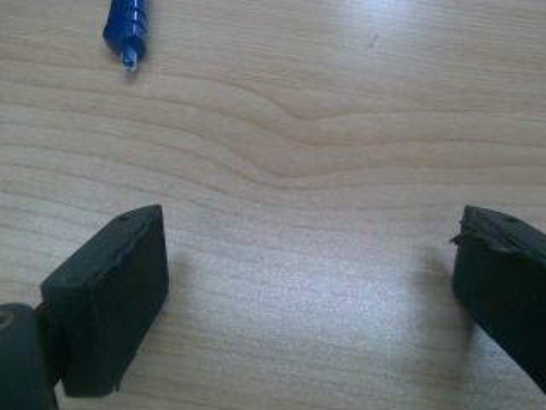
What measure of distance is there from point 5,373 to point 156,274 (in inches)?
1.46

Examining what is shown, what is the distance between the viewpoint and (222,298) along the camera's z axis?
0.336 feet

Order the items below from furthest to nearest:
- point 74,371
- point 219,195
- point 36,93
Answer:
point 36,93 > point 219,195 > point 74,371

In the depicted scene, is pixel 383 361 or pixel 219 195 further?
pixel 219 195

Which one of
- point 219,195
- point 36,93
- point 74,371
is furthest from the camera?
point 36,93

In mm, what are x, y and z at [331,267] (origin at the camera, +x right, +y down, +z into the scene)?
(17, 18, 106)

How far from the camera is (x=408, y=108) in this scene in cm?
13.3

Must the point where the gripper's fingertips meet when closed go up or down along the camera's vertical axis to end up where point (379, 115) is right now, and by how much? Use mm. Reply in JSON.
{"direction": "up", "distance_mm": 38}

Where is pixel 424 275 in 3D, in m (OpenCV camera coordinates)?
(0.043, 0.020, 0.104)

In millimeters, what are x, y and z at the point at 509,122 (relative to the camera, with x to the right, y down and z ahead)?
(84, -29, 129)

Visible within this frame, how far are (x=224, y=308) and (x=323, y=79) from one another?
9.1 cm

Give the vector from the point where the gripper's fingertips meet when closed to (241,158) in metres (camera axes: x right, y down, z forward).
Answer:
(-0.021, -0.022, 0.012)

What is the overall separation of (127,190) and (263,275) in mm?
52

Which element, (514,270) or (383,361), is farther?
(383,361)

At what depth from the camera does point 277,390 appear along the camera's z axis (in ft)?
0.300

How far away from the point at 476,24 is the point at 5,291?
0.196 meters

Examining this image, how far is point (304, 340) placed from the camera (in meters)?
0.097

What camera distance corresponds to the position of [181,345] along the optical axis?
9.7 cm

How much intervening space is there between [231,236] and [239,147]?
0.032 m

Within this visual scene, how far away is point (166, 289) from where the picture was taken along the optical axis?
10.2 cm

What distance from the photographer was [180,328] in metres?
0.099

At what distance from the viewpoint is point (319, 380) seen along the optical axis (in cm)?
9.2

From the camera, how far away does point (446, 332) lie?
9.7cm

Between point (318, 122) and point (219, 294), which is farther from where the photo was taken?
point (318, 122)

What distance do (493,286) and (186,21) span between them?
0.150 metres

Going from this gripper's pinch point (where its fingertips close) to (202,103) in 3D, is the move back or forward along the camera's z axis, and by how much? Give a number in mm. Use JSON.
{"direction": "forward", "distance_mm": 23}

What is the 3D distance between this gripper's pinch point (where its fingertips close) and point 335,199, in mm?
13
